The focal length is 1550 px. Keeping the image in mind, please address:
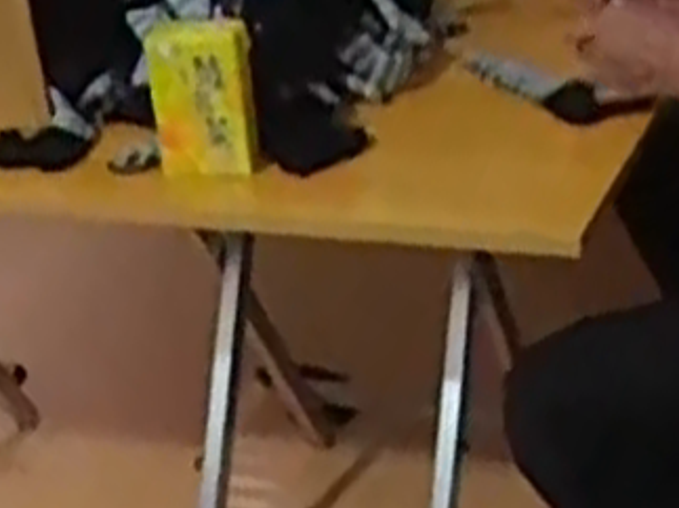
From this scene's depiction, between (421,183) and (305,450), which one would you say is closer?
(421,183)

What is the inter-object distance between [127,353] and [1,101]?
0.451 metres

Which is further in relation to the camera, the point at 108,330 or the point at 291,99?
the point at 108,330

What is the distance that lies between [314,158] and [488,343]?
272 mm

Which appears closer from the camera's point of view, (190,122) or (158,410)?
(190,122)

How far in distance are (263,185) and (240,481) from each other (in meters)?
0.626

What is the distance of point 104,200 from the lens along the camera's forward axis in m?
1.141

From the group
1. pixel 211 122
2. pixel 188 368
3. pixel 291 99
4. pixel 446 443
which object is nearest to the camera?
pixel 211 122

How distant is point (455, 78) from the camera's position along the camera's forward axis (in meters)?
1.190

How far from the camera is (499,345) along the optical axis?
4.313 ft

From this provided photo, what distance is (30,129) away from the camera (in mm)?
1180

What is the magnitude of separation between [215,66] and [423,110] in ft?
0.767

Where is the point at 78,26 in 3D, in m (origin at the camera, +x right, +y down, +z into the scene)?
(-0.205, -0.179, 1.227)

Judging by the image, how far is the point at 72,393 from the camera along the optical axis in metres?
1.693

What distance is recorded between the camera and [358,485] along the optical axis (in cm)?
162.4

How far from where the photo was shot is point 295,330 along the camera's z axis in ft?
5.717

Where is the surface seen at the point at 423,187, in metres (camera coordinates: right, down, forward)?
(0.071, -0.056, 1.306)

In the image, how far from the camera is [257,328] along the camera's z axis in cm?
153.3

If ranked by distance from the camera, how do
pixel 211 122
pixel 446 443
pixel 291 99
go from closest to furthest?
1. pixel 211 122
2. pixel 291 99
3. pixel 446 443

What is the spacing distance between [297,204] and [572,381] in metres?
0.296

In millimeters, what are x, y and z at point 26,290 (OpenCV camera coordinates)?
(-317, 37, 1572)

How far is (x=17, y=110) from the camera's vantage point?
3.883 ft

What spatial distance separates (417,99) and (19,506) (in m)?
0.677
